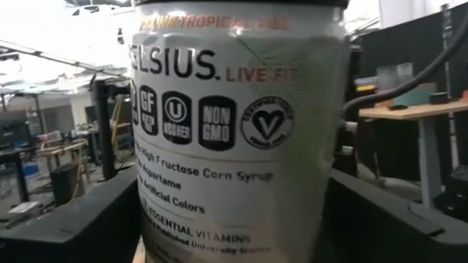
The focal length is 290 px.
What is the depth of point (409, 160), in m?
3.07
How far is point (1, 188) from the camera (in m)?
4.20
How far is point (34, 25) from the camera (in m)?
3.83
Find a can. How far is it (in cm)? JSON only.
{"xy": [235, 143], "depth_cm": 6.5}
